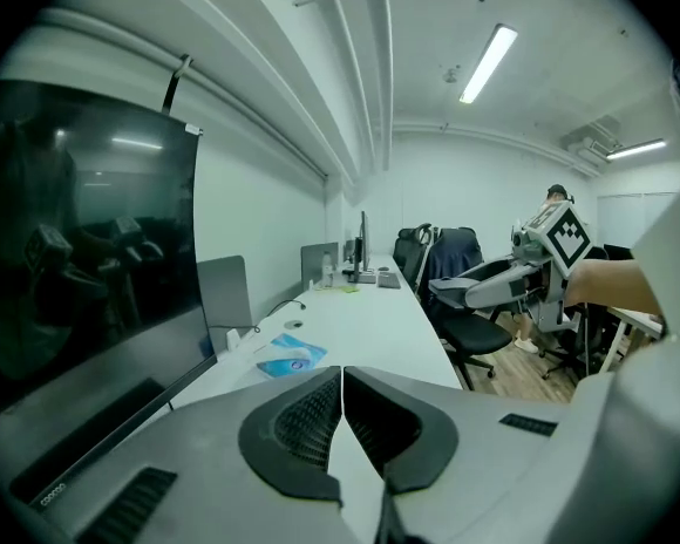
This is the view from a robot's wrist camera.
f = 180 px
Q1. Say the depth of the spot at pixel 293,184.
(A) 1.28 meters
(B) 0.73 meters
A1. A

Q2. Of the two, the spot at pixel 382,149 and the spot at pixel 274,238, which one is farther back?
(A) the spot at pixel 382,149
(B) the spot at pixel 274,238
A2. A

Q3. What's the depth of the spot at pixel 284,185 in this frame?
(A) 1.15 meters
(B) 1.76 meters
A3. A

